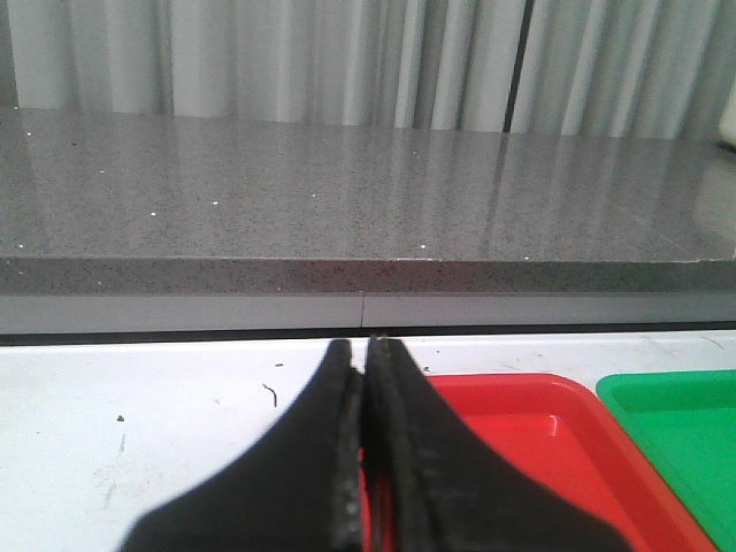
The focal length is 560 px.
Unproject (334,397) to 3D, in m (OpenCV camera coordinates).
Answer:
(-0.006, 0.024, 0.094)

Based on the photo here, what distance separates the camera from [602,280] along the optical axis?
623 millimetres

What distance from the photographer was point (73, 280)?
53.6 centimetres

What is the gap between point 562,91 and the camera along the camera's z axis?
124.1 cm

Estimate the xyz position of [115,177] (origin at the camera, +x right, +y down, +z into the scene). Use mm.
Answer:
(-333, -96, 747)

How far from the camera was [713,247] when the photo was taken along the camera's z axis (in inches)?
26.79

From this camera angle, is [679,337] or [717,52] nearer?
[679,337]

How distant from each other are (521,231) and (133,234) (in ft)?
1.434

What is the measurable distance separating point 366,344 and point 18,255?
34.0 centimetres

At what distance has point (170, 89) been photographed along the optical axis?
111.9 centimetres

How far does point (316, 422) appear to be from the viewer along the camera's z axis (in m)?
0.085

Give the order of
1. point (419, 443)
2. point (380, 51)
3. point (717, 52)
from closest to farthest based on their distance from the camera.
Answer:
point (419, 443) < point (380, 51) < point (717, 52)

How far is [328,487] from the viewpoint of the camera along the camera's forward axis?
0.220 feet

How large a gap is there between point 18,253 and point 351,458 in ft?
1.789

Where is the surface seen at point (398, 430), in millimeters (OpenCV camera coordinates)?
(4, 27, 83)

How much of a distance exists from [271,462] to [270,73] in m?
1.128

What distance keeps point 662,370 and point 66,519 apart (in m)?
0.560

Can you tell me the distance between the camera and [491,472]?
7.2 centimetres

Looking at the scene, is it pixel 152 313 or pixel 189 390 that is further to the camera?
pixel 152 313

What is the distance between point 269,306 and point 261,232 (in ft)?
0.271

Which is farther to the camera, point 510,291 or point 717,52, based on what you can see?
point 717,52

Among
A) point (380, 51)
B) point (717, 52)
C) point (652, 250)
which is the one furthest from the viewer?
point (717, 52)

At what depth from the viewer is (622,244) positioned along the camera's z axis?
2.187 ft
